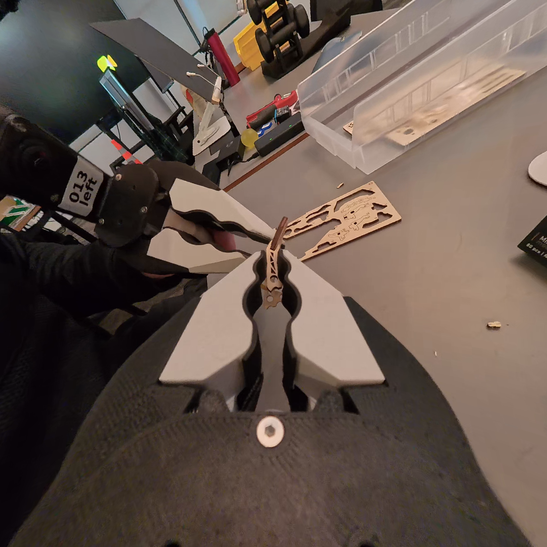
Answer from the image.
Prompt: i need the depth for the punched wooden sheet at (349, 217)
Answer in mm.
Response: 310 mm

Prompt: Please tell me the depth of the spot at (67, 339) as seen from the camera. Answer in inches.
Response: 8.6 in

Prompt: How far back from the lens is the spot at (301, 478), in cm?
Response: 4.3 cm

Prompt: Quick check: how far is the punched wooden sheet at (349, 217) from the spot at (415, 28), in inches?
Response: 14.8 in

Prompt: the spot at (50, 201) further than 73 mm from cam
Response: yes

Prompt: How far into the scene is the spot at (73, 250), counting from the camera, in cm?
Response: 30.6 cm

